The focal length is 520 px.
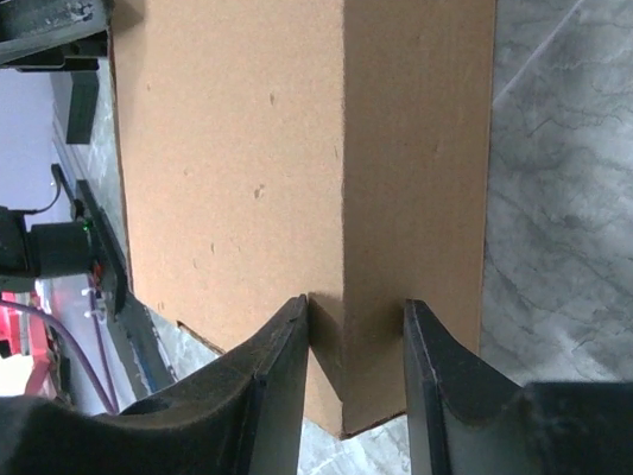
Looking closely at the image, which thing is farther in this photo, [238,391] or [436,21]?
[436,21]

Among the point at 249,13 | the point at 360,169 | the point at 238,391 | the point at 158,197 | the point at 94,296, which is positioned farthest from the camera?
the point at 94,296

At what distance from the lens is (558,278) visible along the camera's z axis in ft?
0.473

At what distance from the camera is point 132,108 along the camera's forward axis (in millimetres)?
253

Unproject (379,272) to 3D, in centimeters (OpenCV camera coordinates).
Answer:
(1.7, 0.9, 13.8)

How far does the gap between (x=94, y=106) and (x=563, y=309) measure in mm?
583

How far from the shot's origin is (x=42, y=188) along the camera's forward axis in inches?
34.92

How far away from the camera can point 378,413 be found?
0.472 feet

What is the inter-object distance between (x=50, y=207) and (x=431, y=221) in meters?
0.858

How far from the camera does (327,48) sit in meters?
0.128

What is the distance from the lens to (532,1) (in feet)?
0.471

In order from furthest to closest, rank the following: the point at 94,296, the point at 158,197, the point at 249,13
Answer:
the point at 94,296 → the point at 158,197 → the point at 249,13

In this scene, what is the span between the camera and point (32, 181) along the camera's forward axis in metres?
0.871

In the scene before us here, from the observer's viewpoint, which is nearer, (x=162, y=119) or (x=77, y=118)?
(x=162, y=119)

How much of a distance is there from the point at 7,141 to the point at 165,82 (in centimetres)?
71.8

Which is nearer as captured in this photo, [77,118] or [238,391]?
[238,391]

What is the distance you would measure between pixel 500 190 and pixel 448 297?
0.125 ft

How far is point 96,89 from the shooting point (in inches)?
23.10

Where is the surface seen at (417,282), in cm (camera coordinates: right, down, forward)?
(2.9, 1.3, 14.6)

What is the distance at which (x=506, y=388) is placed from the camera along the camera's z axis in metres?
0.077

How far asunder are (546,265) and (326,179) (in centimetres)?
7.2

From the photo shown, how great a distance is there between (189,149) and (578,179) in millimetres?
141

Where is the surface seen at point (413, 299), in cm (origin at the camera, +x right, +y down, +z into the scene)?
(2.6, 1.7, 13.4)
